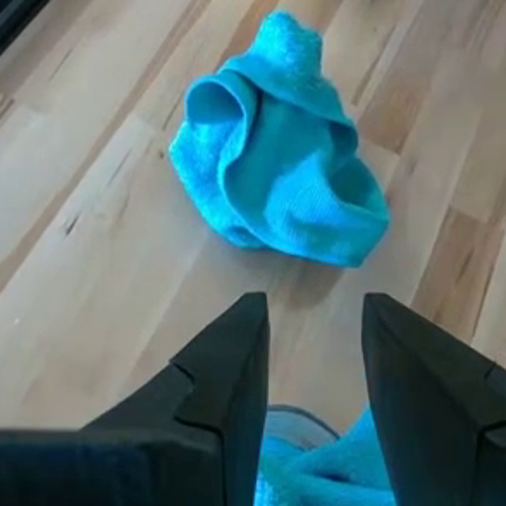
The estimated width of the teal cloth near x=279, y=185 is 11.1 cm.
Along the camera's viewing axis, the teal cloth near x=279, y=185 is 31.5 cm out.
